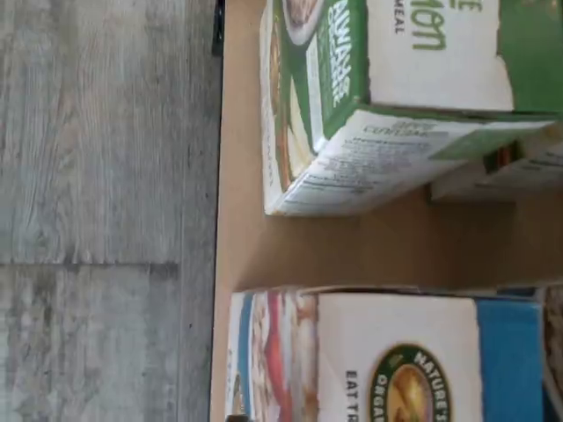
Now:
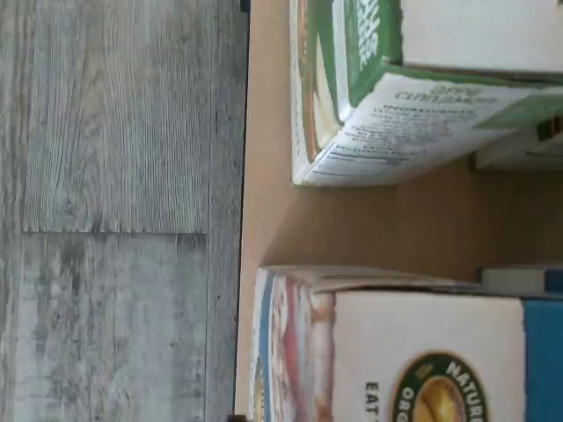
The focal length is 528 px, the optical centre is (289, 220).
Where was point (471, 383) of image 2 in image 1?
[436, 370]
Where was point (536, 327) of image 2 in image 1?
[486, 322]
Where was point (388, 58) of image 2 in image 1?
[358, 97]
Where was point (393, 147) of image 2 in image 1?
[360, 176]
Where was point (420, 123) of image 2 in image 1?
[384, 154]
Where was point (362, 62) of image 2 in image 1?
[336, 101]
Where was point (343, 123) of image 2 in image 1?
[317, 154]
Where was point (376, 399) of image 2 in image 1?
[355, 385]
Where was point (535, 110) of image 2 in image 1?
[480, 143]
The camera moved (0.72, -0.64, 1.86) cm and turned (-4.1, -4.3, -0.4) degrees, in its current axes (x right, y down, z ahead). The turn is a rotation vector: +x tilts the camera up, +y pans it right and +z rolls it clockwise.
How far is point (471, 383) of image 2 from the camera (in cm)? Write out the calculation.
In image 1: (436, 370)
Lens distortion: small
Corrected for the turn = (436, 370) rotated by (4.1, 4.3, 0.4) degrees = (476, 334)
Parallax in y = 334 − 383 = -49 px
Pixels from centre = 334 − 220 = 114 px
Depth = (focal length × move down − pixels from centre × move ahead) ÷ parallax = (528 × (-0.64) − 114 × 1.86) ÷ (-49) = (-337.92 − 212.04) ÷ (-49) = -549.96 ÷ (-49) = 11.2 cm
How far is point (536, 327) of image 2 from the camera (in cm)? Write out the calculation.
In image 1: (486, 322)
Lens distortion: small
Corrected for the turn = (486, 322) rotated by (4.1, 4.3, 0.4) degrees = (529, 287)
Parallax in y = 287 − 327 = -40 px
Pixels from centre = 287 − 220 = 67 px
Depth = (focal length × move down − pixels from centre × move ahead) ÷ parallax = (528 × (-0.64) − 67 × 1.86) ÷ (-40) = (-337.92 − 124.62) ÷ (-40) = -462.54 ÷ (-40) = 11.6 cm
